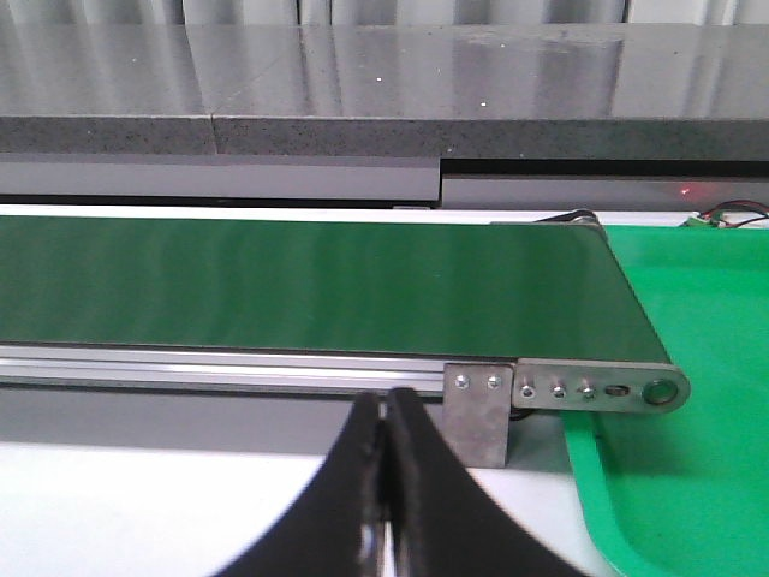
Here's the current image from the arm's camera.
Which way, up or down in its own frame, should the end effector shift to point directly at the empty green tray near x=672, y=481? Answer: down
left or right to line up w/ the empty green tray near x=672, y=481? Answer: right
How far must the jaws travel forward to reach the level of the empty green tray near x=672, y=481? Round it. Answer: 14 centimeters
